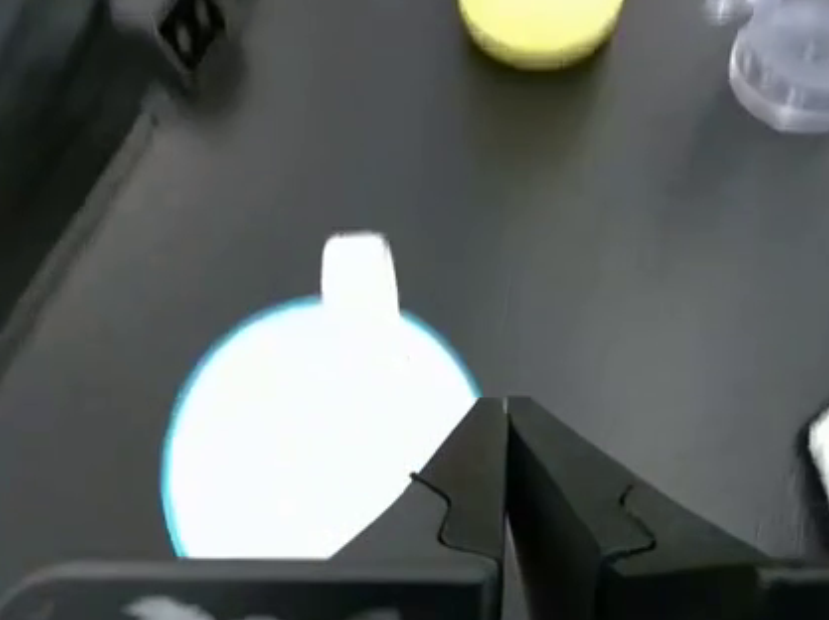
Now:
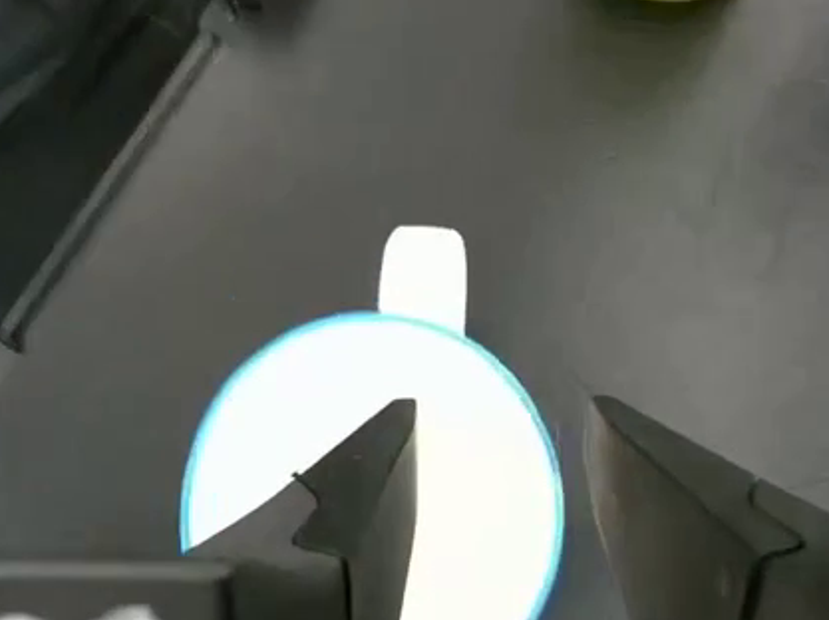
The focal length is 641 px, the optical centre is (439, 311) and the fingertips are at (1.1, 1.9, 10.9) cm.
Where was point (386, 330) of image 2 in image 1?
[329, 320]
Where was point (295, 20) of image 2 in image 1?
[227, 100]
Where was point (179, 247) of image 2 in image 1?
[132, 308]
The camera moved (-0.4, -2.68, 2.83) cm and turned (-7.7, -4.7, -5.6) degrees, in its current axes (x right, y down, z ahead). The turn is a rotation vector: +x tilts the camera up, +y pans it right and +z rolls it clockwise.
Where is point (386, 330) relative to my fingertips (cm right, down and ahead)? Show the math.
Same point in image 1: (329, 320)
Lens distortion: small
Without the rotation = (329, 320) rotated by (7.7, 4.7, 5.6) degrees = (386, 226)
Parallax in y = 226 - 330 = -104 px
Pixels from centre = 226 - 311 = -85 px
Depth = (focal length · move down - pixels from centre · move ahead) / parallax = (641 · (-2.68) - (-85) · 2.83) / (-104) = (-1717.88 - (-240.55)) / (-104) = -1477.33 / (-104) = 14.2 cm
Right of the camera = (x - centre x) · depth / focal length = (386 - 439) · 14.2 / 641 = -1.2 cm
Down from the camera = (y - centre y) · depth / focal length = (330 - 311) · 14.2 / 641 = 0.4 cm
Offset = (right, down, depth) - fingertips = (-1.2, 0.4, 14.2) - (1.1, 1.9, 10.9) = (-2.3, -1.5, 3.3) cm
Between the fingers? no
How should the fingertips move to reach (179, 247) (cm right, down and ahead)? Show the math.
Same point in image 1: (132, 308)
Lens distortion: small
Without the rotation = (132, 308) rotated by (7.7, 4.7, 5.6) degrees = (197, 196)
Parallax in y = 196 - 247 = -51 px
Pixels from centre = 196 - 311 = -115 px
Depth = (focal length · move down - pixels from centre · move ahead) / parallax = (641 · (-2.68) - (-115) · 2.83) / (-51) = (-1717.88 - (-325.45)) / (-51) = -1392.43 / (-51) = 27.3 cm
Right of the camera = (x - centre x) · depth / focal length = (179 - 439) · 27.3 / 641 = -11.1 cm
Down from the camera = (y - centre y) · depth / focal length = (247 - 311) · 27.3 / 641 = -2.7 cm
Offset = (right, down, depth) - fingertips = (-11.1, -2.7, 27.3) - (1.1, 1.9, 10.9) = (-12.2, -4.6, 16.4) cm
Between the fingers? no
